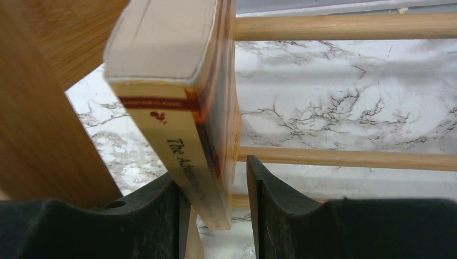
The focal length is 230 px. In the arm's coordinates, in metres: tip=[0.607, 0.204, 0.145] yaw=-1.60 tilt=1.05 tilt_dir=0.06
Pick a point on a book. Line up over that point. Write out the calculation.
Book: pixel (168, 55)
Going straight down, the gripper lands at: (219, 159)
Gap right in the image ≈ 0.006 m (as if seen from straight overhead; perspective puts the point's pixel left of the landing spot)
Gap up in the image ≈ 0.019 m
Image right, in the arm's axes = (cos(yaw), sin(yaw)) = (cos(-1.60), sin(-1.60)) = (-0.029, -1.000)
Image up, in the arm's axes = (-sin(yaw), cos(yaw)) = (1.000, -0.029)
Move = gap right × image right + gap up × image up = 0.006 × (-0.029, -1.000) + 0.019 × (1.000, -0.029) = (0.019, -0.007) m
New position = tip + move = (0.607, 0.204) + (0.019, -0.007) = (0.626, 0.197) m
Distance to move = √(0.019² + (-0.007)²) = 0.02025 m
Lined up already (within 0.02 m)? 0.02025 ≥ 0.02, so no
